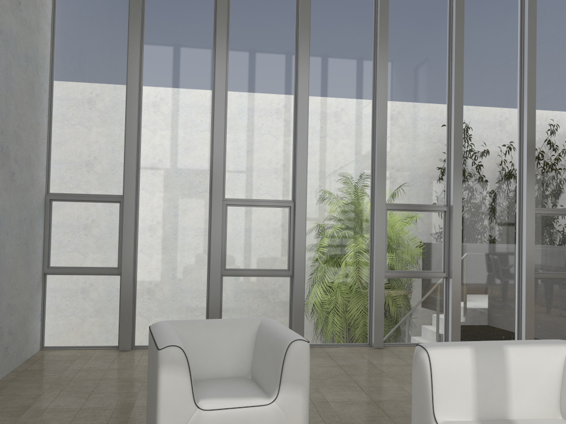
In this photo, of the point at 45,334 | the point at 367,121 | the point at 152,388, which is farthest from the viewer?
the point at 367,121

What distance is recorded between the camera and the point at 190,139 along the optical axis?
565cm

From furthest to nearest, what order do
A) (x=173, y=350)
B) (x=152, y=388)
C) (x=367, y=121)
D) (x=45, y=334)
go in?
(x=367, y=121), (x=45, y=334), (x=152, y=388), (x=173, y=350)

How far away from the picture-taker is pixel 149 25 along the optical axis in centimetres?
563

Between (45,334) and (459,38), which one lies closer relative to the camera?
(45,334)

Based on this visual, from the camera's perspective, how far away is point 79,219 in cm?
545

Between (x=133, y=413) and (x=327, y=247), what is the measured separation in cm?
292

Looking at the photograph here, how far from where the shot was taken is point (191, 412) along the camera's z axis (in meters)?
2.60

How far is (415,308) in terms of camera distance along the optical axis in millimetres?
5970

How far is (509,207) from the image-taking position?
20.3ft

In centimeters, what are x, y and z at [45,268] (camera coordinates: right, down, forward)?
(-246, 58, 536)

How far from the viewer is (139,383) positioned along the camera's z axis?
4246 mm

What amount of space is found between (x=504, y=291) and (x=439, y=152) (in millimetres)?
1820

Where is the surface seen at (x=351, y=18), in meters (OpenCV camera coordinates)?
(0.79, -2.22, 5.97)

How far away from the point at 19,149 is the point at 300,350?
130 inches

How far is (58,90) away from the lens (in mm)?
5466

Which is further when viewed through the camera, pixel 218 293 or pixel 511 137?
pixel 511 137

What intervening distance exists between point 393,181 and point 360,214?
545mm

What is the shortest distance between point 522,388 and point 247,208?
3605 millimetres

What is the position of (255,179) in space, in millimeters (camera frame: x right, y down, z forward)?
(-301, -359, 5747)

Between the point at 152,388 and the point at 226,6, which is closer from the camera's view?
the point at 152,388

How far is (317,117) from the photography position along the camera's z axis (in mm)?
5874

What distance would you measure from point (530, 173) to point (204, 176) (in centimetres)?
378
